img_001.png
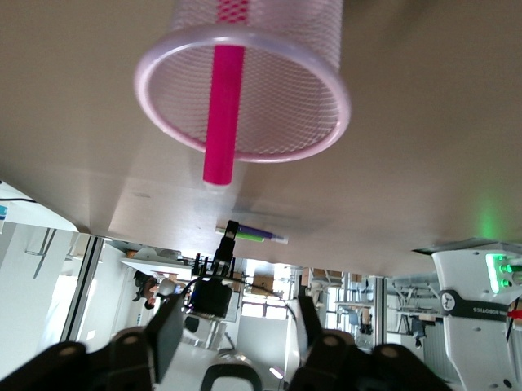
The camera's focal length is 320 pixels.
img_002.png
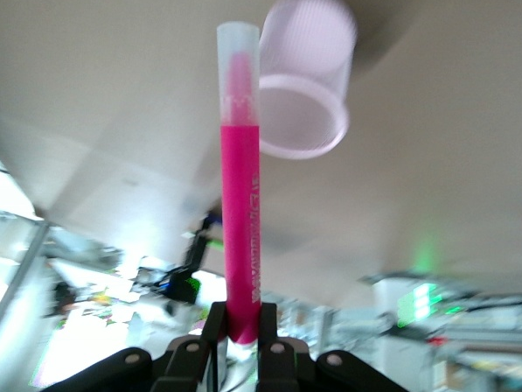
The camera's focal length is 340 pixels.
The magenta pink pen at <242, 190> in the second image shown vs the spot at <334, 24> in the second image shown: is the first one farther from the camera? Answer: nope
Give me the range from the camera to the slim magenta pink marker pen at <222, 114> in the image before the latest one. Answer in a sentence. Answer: The depth is 13.6 centimetres.
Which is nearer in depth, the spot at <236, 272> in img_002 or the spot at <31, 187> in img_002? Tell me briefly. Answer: The spot at <236, 272> in img_002, I think.
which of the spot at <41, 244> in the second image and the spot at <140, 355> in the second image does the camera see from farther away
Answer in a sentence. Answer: The spot at <41, 244> in the second image is deeper.
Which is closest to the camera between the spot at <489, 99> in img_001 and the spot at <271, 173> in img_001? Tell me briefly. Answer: Closer: the spot at <489, 99> in img_001
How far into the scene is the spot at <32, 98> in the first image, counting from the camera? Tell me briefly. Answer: Depth: 31.8 centimetres.
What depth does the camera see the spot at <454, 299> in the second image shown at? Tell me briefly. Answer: Close to 85.3 centimetres.
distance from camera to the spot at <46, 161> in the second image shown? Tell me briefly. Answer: Roughly 67.8 centimetres from the viewpoint.
